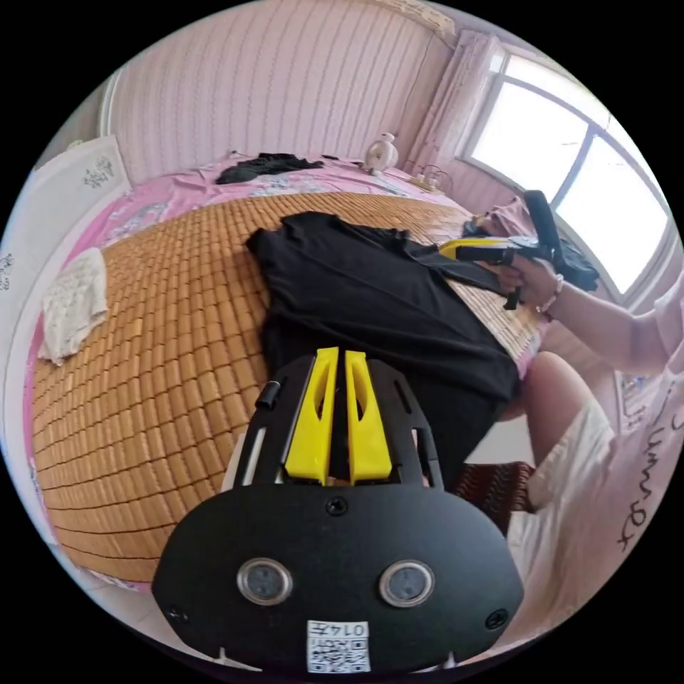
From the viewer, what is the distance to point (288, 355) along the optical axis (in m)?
0.316

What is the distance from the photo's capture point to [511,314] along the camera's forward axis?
1.941 ft

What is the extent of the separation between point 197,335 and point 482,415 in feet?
1.933

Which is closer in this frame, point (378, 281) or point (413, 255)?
point (378, 281)

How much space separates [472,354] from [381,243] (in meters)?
0.431

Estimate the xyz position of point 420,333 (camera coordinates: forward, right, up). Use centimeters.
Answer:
(41.2, 16.1, 3.4)

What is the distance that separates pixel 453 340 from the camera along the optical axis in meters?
0.427

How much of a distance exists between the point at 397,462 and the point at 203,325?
391 mm

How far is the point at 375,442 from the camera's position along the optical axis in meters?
0.070

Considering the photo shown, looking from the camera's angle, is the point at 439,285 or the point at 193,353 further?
the point at 439,285

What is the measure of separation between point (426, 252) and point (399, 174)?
168.4 centimetres

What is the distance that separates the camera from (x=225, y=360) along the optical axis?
0.297 m

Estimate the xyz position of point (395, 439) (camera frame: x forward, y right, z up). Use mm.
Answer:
(70, 19, -35)

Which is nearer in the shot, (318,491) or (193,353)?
(318,491)

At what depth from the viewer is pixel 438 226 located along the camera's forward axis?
86.7 cm

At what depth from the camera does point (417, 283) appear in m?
0.512

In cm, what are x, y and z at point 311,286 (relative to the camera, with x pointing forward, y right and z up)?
(40.9, -7.0, 13.1)

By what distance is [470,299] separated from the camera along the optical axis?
561 millimetres

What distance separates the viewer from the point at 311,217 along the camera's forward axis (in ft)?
1.825

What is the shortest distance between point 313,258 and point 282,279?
125 mm

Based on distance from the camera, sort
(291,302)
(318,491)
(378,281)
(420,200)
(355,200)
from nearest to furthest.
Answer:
(318,491)
(291,302)
(378,281)
(355,200)
(420,200)

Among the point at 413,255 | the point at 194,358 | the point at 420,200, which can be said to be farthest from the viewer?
the point at 420,200

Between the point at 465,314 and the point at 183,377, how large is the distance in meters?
0.659
